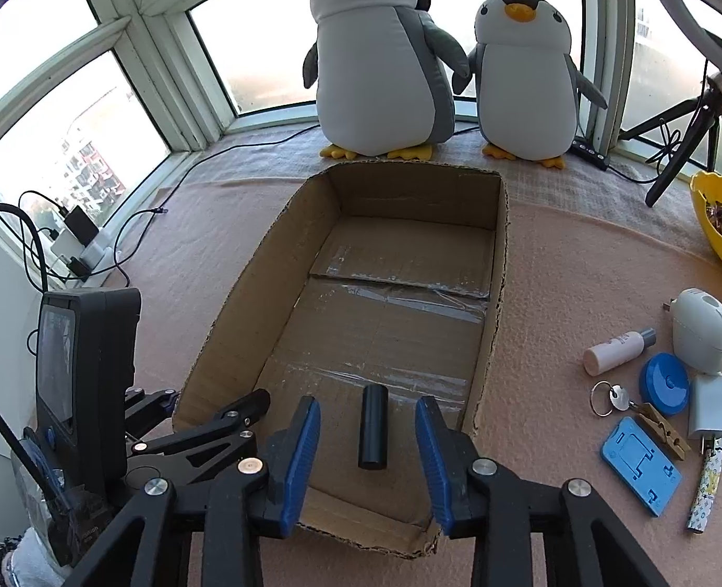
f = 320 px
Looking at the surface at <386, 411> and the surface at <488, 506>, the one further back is the surface at <386, 411>.
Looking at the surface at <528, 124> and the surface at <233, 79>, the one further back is the surface at <233, 79>.
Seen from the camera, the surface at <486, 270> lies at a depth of 24.2 cm.
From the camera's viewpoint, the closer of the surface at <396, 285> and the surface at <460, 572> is the surface at <460, 572>.
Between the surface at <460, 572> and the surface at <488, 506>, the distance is 14.0 cm.
